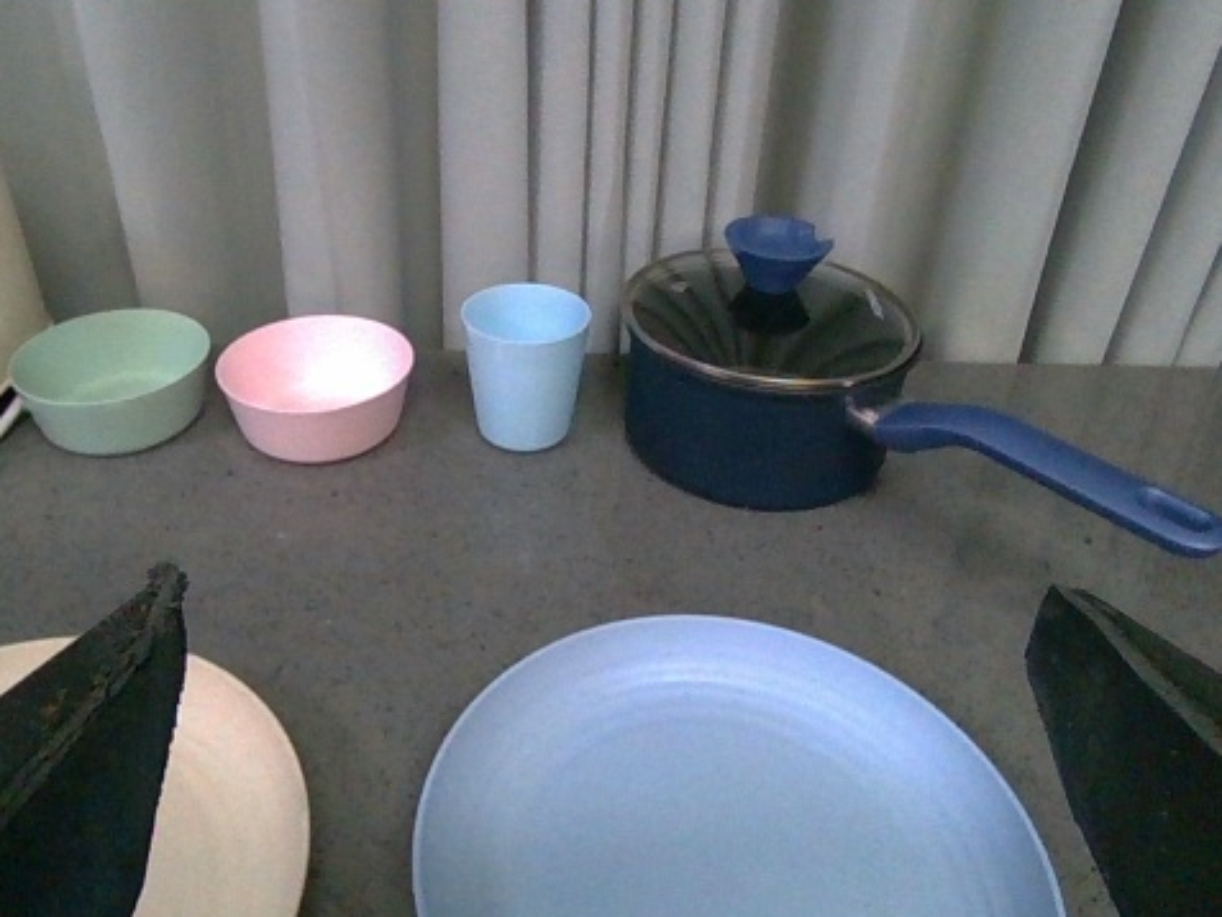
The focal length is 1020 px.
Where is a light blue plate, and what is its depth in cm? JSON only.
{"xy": [733, 820], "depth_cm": 39.3}
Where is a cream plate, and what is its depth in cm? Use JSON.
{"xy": [221, 810], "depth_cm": 38.0}
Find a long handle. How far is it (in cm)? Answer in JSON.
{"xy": [1054, 475], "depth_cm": 45.4}
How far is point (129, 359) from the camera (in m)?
0.67
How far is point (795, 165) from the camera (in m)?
0.69
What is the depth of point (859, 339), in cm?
56.5
